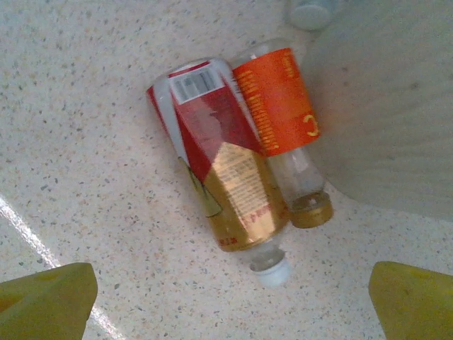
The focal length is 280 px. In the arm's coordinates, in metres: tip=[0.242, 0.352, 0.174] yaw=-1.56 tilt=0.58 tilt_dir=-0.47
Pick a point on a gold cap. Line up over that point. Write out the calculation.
Gold cap: at (312, 210)
Spot straight below the gripper: (178, 220)
Gap right in the picture ≈ 0.107 m
Gap up in the picture ≈ 0.009 m
Picture right, in the arm's axes = (cos(yaw), sin(yaw)) = (cos(-1.56), sin(-1.56)) = (0.011, -1.000)
Picture up, in the arm's axes = (-sin(yaw), cos(yaw)) = (1.000, 0.011)
Move = gap right × picture right + gap up × picture up = 0.107 × (0.011, -1.000) + 0.009 × (1.000, 0.011) = (0.010, -0.107) m
Goal = tip + move = (0.242, 0.352) + (0.010, -0.107) = (0.252, 0.245) m
Distance to move = √(0.010² + (-0.107)²) = 0.107 m
Already lined up (within 0.02 m)? 0.107 ≥ 0.02, so no
